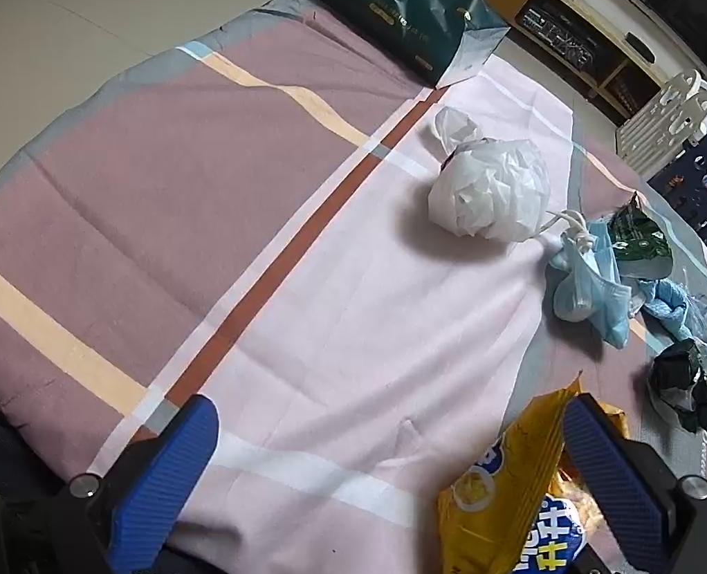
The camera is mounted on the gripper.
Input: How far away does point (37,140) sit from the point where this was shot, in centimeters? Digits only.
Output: 17.3
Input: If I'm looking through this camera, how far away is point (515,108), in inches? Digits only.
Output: 14.9
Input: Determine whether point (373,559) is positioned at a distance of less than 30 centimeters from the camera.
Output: yes
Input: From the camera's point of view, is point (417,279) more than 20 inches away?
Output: no
